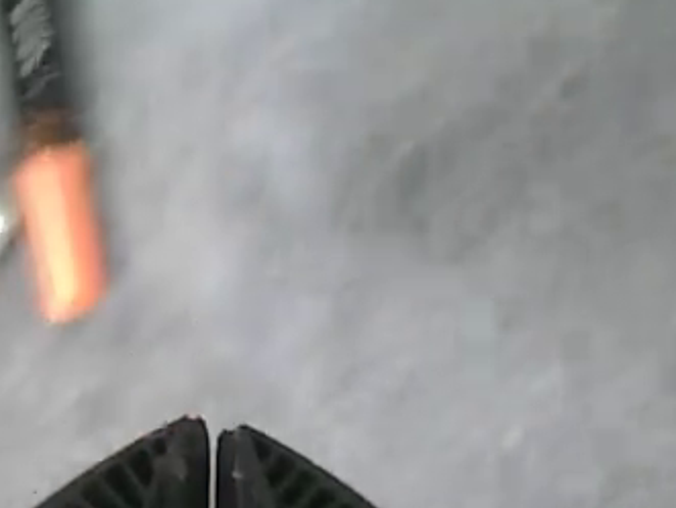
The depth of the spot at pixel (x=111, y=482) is 10.7 centimetres.
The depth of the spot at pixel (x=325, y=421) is 17.0 centimetres.
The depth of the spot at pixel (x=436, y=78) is 15.7 centimetres.
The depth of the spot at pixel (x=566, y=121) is 16.0 centimetres.
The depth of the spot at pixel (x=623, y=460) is 17.5 centimetres.
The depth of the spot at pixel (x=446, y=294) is 16.6 centimetres.
